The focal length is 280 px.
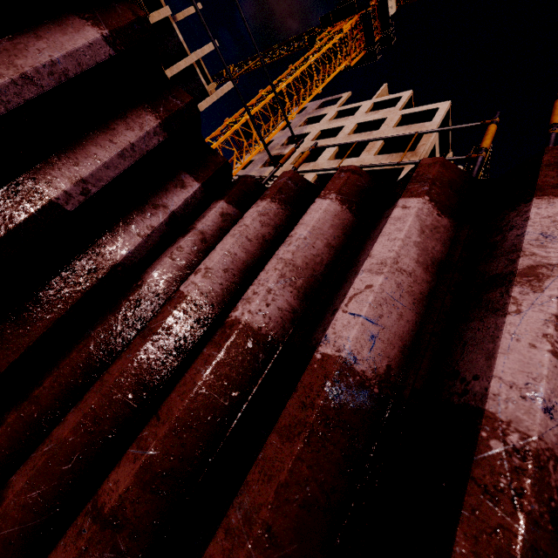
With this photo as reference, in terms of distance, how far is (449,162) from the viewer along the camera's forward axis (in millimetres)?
1468

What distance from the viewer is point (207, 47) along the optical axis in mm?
30812

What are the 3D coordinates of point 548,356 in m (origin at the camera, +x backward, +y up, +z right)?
(-0.73, -0.20, 0.71)

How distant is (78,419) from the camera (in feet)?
4.21

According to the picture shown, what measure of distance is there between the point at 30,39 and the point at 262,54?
61647 mm

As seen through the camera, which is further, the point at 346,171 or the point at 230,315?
the point at 346,171

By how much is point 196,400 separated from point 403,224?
1.16 meters

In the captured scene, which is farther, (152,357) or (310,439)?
(152,357)

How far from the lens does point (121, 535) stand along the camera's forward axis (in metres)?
0.93

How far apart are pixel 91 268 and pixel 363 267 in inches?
68.1

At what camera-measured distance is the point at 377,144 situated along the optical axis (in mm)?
21562

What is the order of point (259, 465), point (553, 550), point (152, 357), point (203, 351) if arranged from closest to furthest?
1. point (553, 550)
2. point (259, 465)
3. point (203, 351)
4. point (152, 357)

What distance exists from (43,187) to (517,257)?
7.53 ft

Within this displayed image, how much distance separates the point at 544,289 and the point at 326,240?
35.8 inches

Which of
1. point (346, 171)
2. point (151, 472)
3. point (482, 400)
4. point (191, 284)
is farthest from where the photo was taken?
point (346, 171)

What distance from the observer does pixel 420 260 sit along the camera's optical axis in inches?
46.8

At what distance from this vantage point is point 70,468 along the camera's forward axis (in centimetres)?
122

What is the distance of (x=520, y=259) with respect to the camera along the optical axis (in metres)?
0.93

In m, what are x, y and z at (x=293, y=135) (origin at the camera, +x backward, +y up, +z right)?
(-3.43, 1.77, 0.18)

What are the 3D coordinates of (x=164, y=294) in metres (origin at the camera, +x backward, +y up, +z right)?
(-1.90, -0.10, -0.78)

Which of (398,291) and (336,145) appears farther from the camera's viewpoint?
(336,145)

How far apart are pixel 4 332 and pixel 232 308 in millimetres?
1324

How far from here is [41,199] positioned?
1.57m
